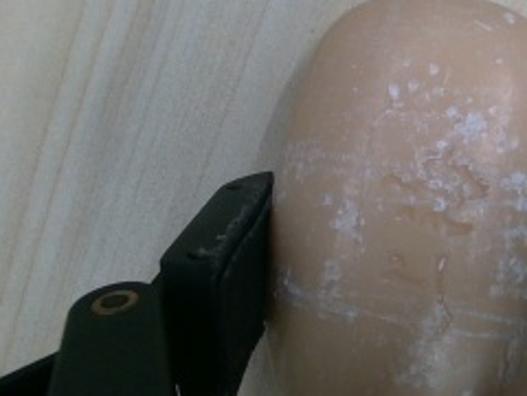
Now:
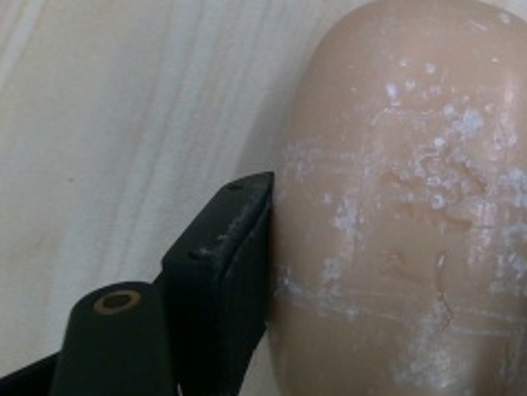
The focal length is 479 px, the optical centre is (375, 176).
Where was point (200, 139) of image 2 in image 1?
[134, 72]
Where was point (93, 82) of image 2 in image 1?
[10, 6]
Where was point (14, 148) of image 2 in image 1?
out of view
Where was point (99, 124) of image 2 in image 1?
[19, 54]
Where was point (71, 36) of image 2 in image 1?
out of view
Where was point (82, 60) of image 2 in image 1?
out of view
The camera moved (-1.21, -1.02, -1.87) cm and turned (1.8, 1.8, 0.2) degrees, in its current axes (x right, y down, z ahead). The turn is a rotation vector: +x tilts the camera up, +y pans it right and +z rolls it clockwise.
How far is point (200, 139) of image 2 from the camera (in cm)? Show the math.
Match in image 1: (134, 72)
Lens distortion: small
Without the rotation = (134, 72) rotated by (-1.8, -1.8, -0.2) degrees = (116, 87)
Shift in x = 116 - 200 = -84 px
Pixels from centre = 116 - 375 = -259 px
Depth = (focal length × move right - pixels from centre × move ahead) / shift = (479 × (-1.21) - (-259) × (-1.87)) / (-84) = (-579.59 - 484.33) / (-84) = -1063.92 / (-84) = 12.7 cm
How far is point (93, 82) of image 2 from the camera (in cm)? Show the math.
Match in image 1: (10, 6)
Lens distortion: small
Without the rotation = (10, 6) rotated by (-1.8, -1.8, -0.2) degrees = (-11, 20)
Shift in x = -11 - 93 = -104 px
Pixels from centre = -11 - 375 = -386 px
Depth = (focal length × move right - pixels from centre × move ahead) / shift = (479 × (-1.21) - (-386) × (-1.87)) / (-104) = (-579.59 - 721.82) / (-104) = -1301.41 / (-104) = 12.5 cm
